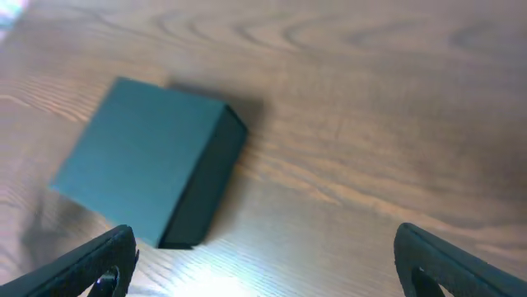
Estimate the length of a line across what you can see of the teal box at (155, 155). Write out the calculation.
True span ≈ 21.4 cm
Opposite edges: (91, 119), (221, 193)
Span in pixels = √((221 − 91)² + (193 − 119)²) = 150 px
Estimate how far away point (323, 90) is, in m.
0.39
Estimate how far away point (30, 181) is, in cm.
50.5
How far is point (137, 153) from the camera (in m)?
0.34
